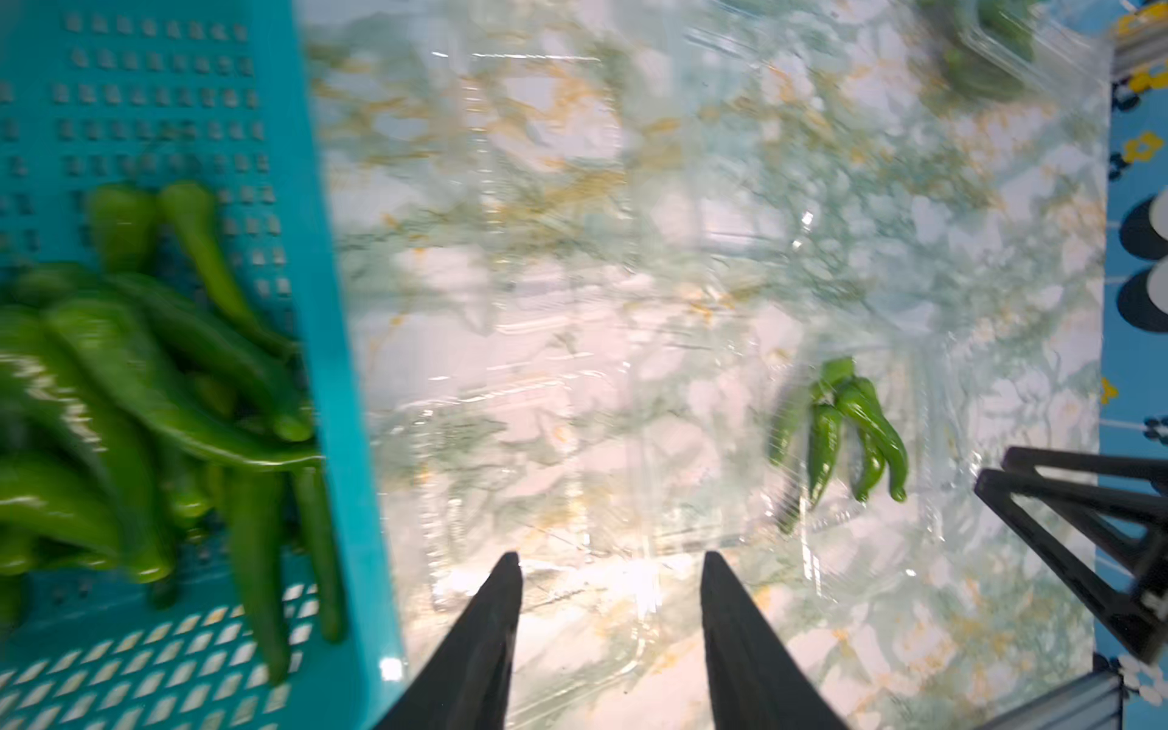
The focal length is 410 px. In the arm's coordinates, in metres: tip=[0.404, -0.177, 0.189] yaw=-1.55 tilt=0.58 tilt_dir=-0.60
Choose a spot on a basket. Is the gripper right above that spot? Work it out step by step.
Basket: pixel (339, 356)
Spot straight below the gripper: (501, 429)
Offset right in the picture ≈ -0.067 m
Offset up in the picture ≈ 0.047 m
Picture right, in the arm's axes = (cos(yaw), sin(yaw)) = (cos(-1.55), sin(-1.55)) = (0.021, -1.000)
Picture up, in the arm's axes = (-sin(yaw), cos(yaw)) = (1.000, 0.021)
Move = offset right × picture right + offset up × picture up = -0.067 × (0.021, -1.000) + 0.047 × (1.000, 0.021) = (0.046, 0.068) m
Goal = tip + move = (0.404, -0.177) + (0.046, 0.068) = (0.450, -0.109) m
Distance to move = √(0.046² + 0.068²) = 0.082 m
Lined up (within 0.02 m)? 0.082 ≥ 0.02, so no
